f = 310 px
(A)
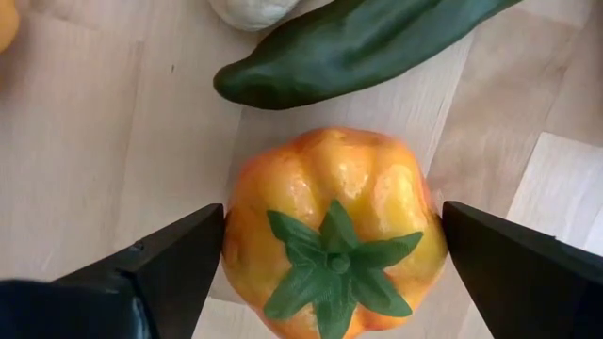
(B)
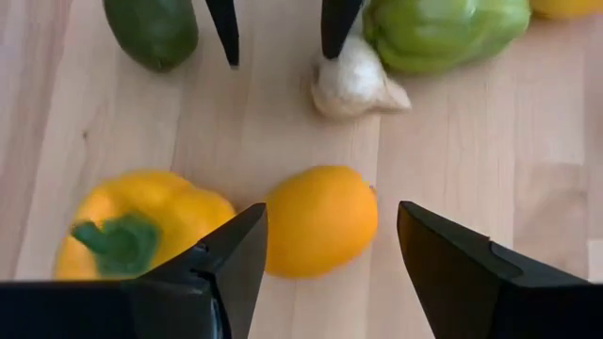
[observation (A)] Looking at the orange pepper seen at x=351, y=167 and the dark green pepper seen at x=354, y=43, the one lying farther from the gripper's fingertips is the dark green pepper.
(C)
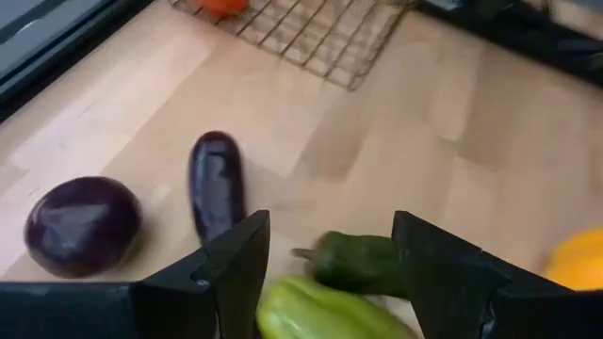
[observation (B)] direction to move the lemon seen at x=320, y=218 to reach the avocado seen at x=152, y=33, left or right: left
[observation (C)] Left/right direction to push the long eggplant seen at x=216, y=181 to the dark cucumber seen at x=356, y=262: right.
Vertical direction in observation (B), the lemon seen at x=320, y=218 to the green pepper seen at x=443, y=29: up.
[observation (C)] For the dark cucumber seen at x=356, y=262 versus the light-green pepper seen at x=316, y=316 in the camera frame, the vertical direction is up.
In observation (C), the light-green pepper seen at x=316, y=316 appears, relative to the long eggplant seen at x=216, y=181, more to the right.
